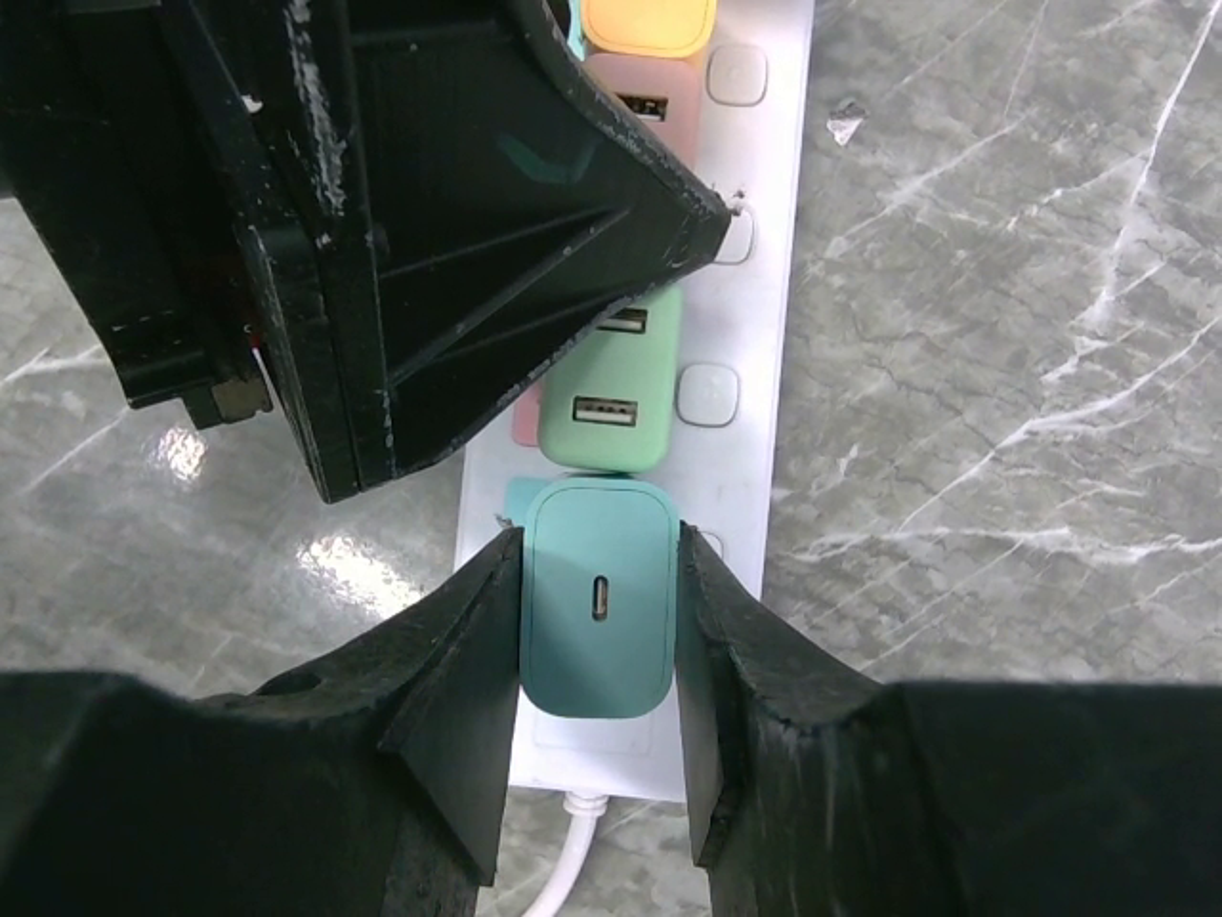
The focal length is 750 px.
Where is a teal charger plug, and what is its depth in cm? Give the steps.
Pixel: (600, 568)
Endpoints: (594, 716), (603, 477)
Apparent size = sqrt((603 - 594)^2 + (716 - 477)^2) = 239 px
Actual size: about 4.4 cm
Depth = focal length * actual size / apparent size = 750 * 4.4 / 239 = 13.8 cm
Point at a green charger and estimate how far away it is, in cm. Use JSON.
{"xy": [608, 396], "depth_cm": 14.4}
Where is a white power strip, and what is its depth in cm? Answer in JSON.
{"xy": [715, 472], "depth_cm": 18.9}
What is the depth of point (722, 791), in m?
0.076
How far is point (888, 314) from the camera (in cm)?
22.1
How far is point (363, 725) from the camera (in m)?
0.063
